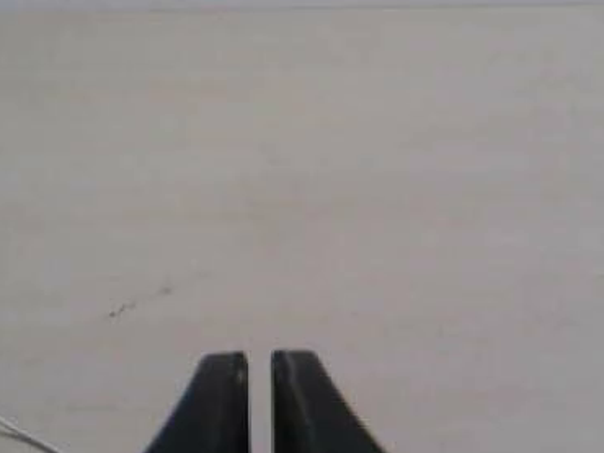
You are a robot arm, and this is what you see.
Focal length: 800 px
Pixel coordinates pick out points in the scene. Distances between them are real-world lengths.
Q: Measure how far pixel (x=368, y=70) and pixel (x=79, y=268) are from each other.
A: About 286 mm apart.
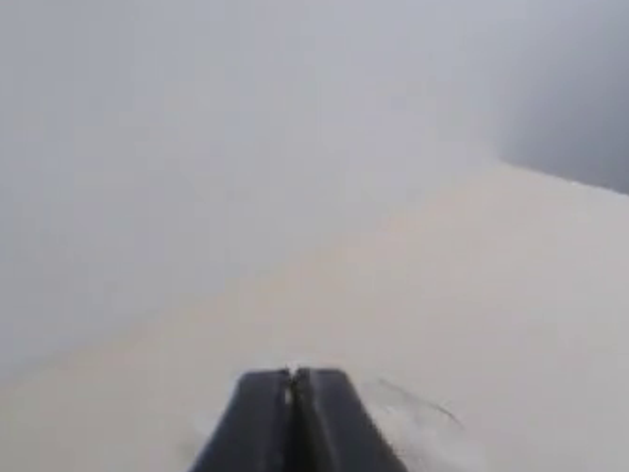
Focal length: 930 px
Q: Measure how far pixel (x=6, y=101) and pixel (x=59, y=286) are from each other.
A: About 179 mm apart.
